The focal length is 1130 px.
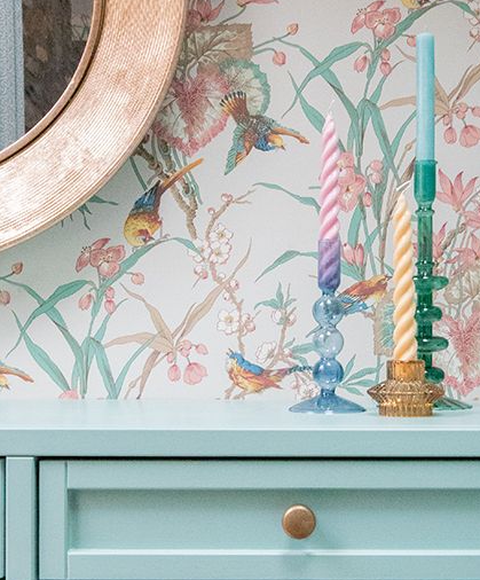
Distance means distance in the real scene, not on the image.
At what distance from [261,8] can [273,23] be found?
0.03 meters

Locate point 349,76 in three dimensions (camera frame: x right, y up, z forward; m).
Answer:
(0.16, 0.32, 1.68)

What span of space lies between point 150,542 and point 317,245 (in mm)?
494

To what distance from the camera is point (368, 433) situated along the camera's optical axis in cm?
129

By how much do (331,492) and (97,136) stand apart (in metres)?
0.64

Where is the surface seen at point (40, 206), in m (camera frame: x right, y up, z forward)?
(-0.29, 0.12, 1.64)

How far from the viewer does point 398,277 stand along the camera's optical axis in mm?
1442

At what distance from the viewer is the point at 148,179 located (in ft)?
5.57

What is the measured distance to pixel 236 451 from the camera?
130 centimetres

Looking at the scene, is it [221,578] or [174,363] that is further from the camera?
[174,363]

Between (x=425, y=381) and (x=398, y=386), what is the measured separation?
0.05m

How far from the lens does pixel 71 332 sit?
1.71 m

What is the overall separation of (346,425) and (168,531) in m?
0.23

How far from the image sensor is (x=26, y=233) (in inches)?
64.6

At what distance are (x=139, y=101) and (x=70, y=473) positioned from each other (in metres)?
0.57

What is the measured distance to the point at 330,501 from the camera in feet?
4.30

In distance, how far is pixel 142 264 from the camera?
1704mm

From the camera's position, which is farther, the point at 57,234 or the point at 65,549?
the point at 57,234

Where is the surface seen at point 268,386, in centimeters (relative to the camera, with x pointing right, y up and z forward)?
(4, -14, 170)

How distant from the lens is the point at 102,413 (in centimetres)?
150

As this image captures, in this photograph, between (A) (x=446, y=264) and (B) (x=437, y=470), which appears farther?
(A) (x=446, y=264)
